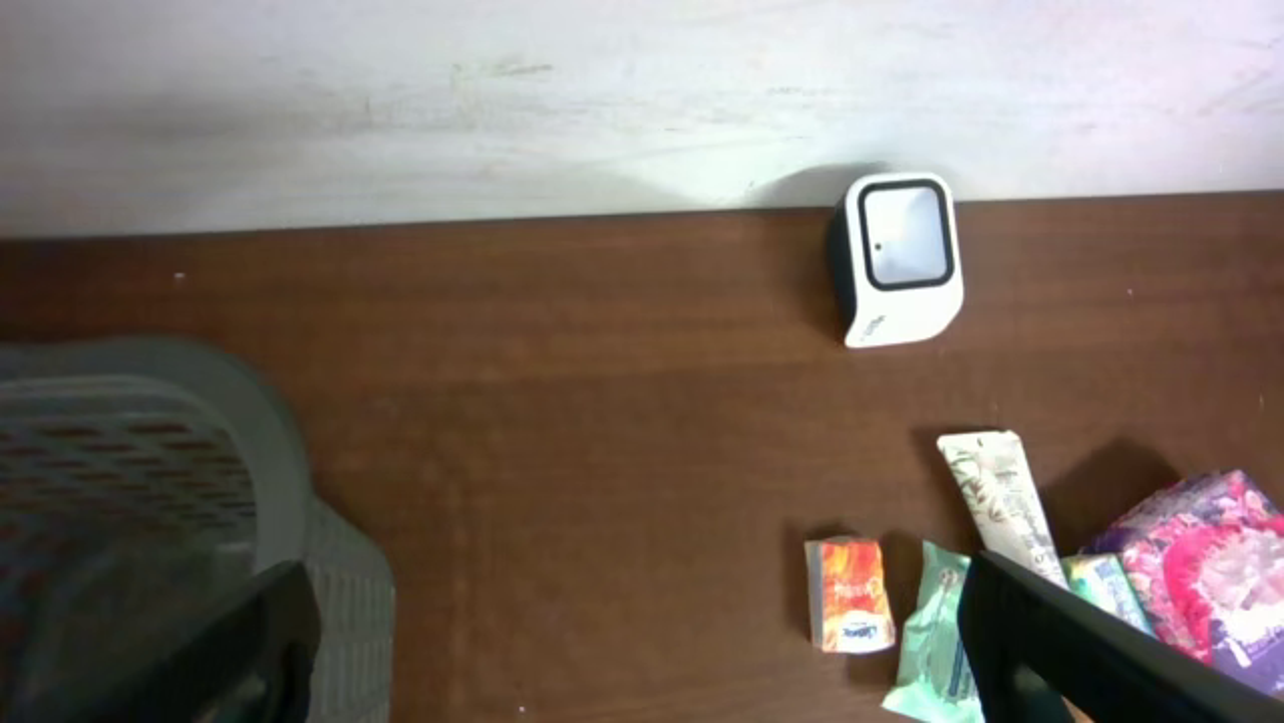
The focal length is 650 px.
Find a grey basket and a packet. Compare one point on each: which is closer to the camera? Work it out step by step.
Grey basket: at (157, 495), depth ≈ 35.9 cm
Packet: at (853, 629), depth ≈ 45.7 cm
Comparison: 35.9 < 45.7
Closer to the camera: grey basket
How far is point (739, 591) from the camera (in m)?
0.488
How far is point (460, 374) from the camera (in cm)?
53.8
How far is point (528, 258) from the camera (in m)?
0.579
